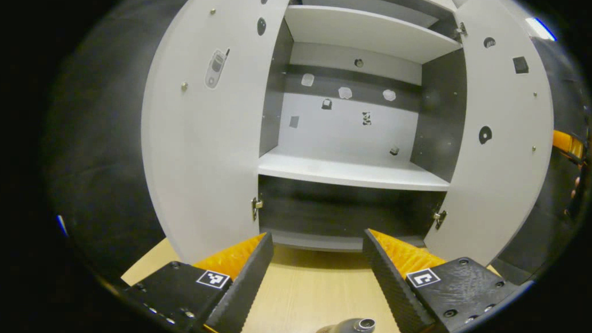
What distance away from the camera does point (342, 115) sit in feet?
1.87

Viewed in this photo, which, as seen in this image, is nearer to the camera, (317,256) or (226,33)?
(226,33)

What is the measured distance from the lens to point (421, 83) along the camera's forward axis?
0.49m

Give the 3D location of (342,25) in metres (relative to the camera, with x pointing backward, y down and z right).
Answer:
(-0.342, -0.434, 0.111)

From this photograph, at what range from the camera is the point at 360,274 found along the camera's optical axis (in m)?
0.40

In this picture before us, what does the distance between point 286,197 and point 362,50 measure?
64.0cm

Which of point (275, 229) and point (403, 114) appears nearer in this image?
point (275, 229)

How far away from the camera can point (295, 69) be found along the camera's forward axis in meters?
0.53

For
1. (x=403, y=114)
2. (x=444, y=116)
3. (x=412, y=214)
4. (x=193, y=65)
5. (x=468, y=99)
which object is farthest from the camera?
(x=403, y=114)

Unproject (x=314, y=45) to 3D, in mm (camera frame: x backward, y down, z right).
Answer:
(-496, -468, 49)

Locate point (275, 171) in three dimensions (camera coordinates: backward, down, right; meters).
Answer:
(-0.356, 0.012, -0.040)

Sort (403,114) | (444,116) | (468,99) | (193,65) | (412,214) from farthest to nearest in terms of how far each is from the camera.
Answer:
1. (403,114)
2. (412,214)
3. (444,116)
4. (468,99)
5. (193,65)

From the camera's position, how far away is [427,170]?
45.4 cm

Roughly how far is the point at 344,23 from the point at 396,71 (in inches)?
11.28

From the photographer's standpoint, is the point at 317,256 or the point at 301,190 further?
the point at 301,190

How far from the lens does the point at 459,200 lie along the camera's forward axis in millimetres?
267

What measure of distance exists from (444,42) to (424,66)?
21.0cm

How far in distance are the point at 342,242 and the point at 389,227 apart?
0.517 ft

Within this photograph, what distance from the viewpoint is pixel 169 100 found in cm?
11.3

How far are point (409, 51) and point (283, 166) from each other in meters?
0.58

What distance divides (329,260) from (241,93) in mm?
512

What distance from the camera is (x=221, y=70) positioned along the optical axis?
0.17 meters

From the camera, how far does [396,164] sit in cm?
51.2
